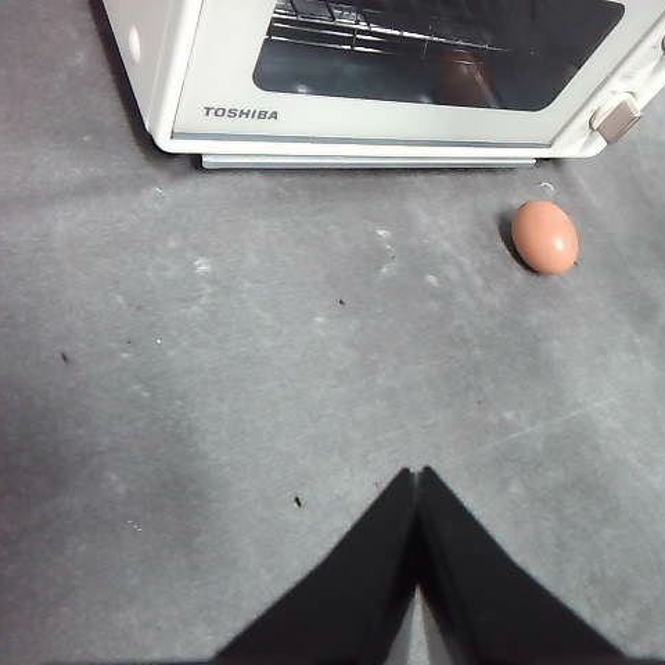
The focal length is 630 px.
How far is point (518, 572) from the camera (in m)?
0.080
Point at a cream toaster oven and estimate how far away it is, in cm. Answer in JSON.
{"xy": [273, 83], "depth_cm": 32.6}
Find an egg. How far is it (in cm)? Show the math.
Pixel: (543, 234)
Endpoints: (517, 209), (572, 264)
Size in pixels = √((572 − 517)² + (264 − 209)²) = 78 px
True size ≈ 5.7 cm
Depth = focal length × true size ÷ size in pixels = 630 × 5.7 ÷ 78 = 46.0 cm
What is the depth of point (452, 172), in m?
0.487
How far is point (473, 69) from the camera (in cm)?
38.6
